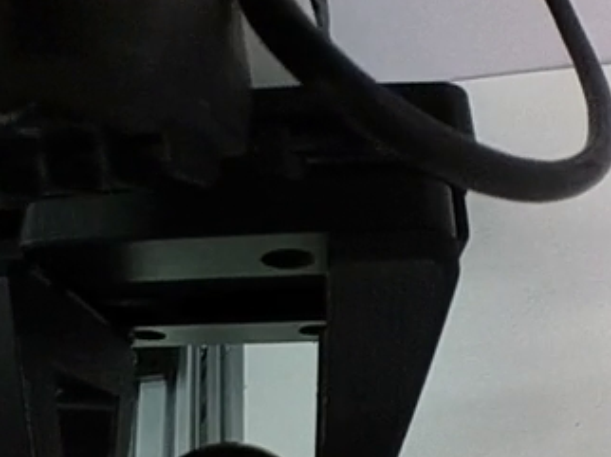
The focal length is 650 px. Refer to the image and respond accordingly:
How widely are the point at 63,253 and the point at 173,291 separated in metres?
0.03

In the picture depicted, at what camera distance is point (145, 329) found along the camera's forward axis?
0.14 m

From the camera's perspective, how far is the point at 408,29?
579 mm

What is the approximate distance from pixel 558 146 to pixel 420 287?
1.675 ft

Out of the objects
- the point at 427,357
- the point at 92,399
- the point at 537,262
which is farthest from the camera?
the point at 537,262

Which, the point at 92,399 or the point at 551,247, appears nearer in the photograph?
the point at 92,399

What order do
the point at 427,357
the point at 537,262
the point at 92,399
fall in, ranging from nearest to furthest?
the point at 427,357, the point at 92,399, the point at 537,262

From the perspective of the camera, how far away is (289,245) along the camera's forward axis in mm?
99

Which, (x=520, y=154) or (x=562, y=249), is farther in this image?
(x=520, y=154)

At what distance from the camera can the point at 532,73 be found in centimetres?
61.8

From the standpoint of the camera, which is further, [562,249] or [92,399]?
[562,249]

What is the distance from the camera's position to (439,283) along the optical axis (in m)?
0.09

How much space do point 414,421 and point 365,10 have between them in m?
0.35

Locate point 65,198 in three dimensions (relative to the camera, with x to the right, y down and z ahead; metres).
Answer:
(-0.039, -0.006, 0.101)

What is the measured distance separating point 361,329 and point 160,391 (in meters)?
0.41

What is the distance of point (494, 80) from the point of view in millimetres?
619

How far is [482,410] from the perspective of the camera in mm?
424

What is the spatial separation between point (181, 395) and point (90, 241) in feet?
1.28

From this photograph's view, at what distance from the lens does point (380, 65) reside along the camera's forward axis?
608mm

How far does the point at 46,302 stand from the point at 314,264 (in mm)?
47

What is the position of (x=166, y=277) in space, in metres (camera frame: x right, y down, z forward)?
(-0.024, 0.008, 0.111)

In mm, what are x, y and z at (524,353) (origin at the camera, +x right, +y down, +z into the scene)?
(157, 86, 443)

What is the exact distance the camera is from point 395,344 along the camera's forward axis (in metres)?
0.09
